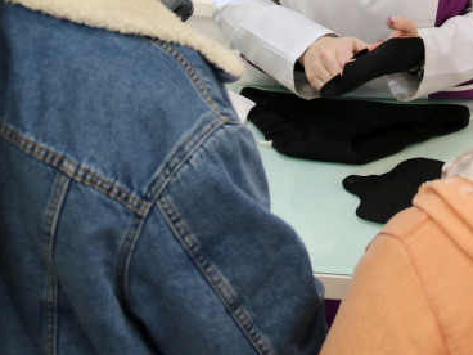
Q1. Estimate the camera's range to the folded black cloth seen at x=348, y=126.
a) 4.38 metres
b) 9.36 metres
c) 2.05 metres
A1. c

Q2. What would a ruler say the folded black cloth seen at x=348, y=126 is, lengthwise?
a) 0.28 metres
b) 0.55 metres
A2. a

